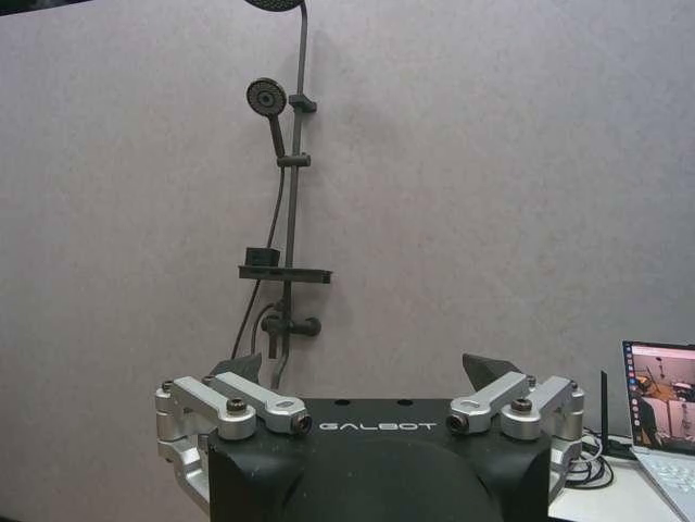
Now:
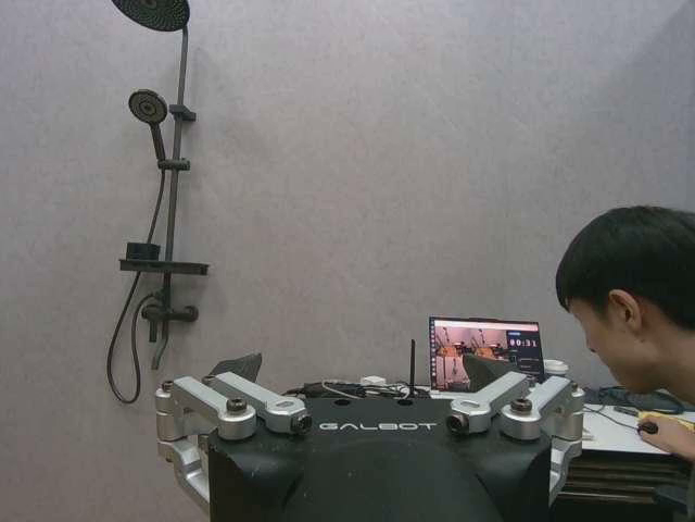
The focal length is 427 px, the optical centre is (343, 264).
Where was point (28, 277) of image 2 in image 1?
[157, 285]
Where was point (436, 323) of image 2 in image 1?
[633, 350]
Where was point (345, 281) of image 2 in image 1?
[496, 290]
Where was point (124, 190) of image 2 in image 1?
[244, 193]
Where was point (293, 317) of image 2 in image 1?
[430, 333]
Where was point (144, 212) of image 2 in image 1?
[264, 215]
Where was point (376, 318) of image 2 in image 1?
[538, 338]
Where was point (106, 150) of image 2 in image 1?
[227, 152]
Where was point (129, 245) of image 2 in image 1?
[249, 250]
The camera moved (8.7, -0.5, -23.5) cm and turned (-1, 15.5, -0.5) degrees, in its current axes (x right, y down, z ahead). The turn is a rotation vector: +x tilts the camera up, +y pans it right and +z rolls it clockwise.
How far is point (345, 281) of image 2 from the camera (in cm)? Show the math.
Match in image 1: (496, 290)
Lens distortion: small
With the camera's turn undone = (496, 290) rotated by (1, -15.5, 0.5) degrees = (374, 282)
Disparity in x = 374 − 345 = 29 px
Pixels from centre = 374 − 343 = 31 px
Depth = (focal length × move right − pixels from centre × move ahead) / disparity = (427 × 8.7 − 31 × (-23.5)) / 29 = (3714.9 − (-728.5)) / 29 = 4443.4 / 29 = 153.2 cm
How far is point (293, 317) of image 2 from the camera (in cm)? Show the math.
Match in image 1: (430, 333)
Lens distortion: small
With the camera's turn undone = (430, 333) rotated by (1, -15.5, 0.5) degrees = (313, 324)
Disparity in x = 313 − 293 = 20 px
Pixels from centre = 313 − 343 = -30 px
Depth = (focal length × move right − pixels from centre × move ahead) / disparity = (427 × 8.7 − (-30) × (-23.5)) / 20 = (3714.9 − 705) / 20 = 3009.9 / 20 = 150.5 cm
